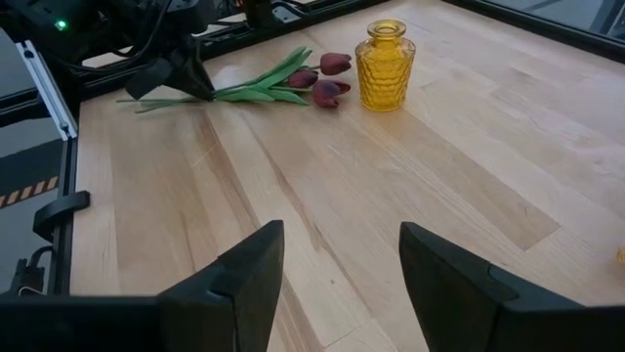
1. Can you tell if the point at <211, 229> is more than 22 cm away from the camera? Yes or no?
Yes
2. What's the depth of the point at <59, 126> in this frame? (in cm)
46.2 cm
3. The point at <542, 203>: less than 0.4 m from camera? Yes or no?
Yes
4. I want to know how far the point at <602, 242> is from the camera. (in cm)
26.7 cm
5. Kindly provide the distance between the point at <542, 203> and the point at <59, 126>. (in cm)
62.6 cm
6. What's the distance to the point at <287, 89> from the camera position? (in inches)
18.0 in
